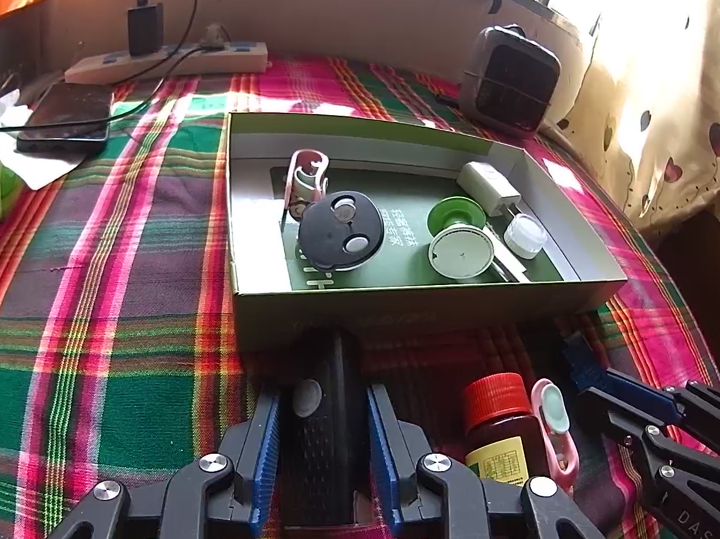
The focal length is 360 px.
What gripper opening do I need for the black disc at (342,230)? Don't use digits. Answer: four centimetres
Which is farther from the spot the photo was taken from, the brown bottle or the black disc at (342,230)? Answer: the black disc
